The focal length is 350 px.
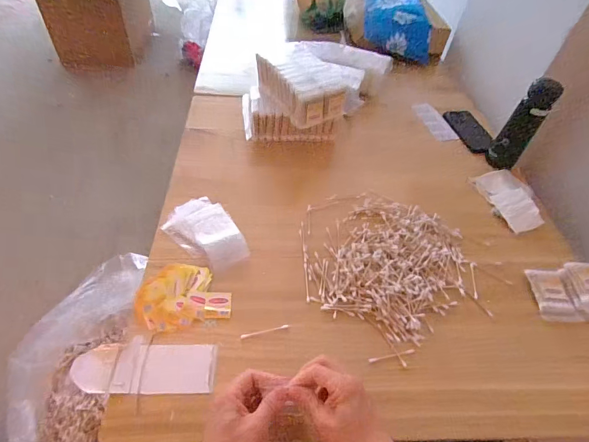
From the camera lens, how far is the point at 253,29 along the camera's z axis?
3.860ft

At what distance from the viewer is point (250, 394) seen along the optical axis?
1.242 feet

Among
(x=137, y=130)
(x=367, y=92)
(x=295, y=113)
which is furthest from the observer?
(x=137, y=130)

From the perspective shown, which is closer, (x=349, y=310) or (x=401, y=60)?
(x=349, y=310)

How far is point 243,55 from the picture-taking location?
103.6 cm

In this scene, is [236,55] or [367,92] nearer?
[367,92]

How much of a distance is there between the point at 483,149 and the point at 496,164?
47mm

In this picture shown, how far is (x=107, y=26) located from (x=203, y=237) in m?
1.796

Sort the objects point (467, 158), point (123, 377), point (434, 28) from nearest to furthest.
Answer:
point (123, 377) < point (467, 158) < point (434, 28)

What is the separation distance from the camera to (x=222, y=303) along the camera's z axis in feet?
1.744

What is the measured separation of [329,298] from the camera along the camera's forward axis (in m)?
0.545

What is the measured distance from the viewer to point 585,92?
2.162 ft

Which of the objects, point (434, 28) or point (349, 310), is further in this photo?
point (434, 28)

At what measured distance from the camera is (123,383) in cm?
45.5

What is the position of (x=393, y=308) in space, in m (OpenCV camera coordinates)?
(0.146, 0.129, 0.523)

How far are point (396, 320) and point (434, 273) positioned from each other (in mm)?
115

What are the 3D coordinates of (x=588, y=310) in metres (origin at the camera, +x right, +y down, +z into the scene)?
(0.431, 0.131, 0.518)

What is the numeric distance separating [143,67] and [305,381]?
6.774 ft

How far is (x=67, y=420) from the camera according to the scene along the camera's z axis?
2.612 feet

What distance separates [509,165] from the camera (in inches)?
28.97

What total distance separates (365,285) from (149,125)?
60.44 inches

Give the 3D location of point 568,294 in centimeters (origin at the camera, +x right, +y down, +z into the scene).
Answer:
(41.8, 11.3, 53.9)
